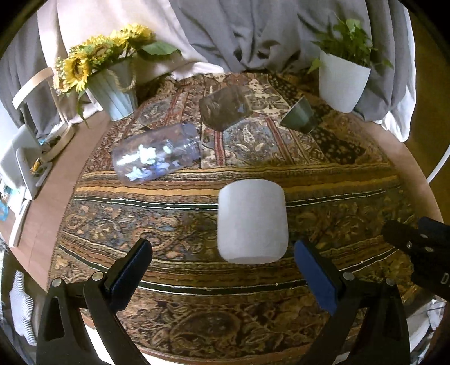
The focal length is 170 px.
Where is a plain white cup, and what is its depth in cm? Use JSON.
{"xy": [252, 221], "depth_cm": 13.7}
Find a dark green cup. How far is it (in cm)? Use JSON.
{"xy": [299, 114], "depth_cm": 25.6}
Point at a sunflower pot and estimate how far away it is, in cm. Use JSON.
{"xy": [112, 93], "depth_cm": 32.4}
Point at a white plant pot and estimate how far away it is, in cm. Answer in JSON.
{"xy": [342, 81], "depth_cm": 27.3}
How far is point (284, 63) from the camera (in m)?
0.38
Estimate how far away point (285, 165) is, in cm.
24.6
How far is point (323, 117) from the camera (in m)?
0.33
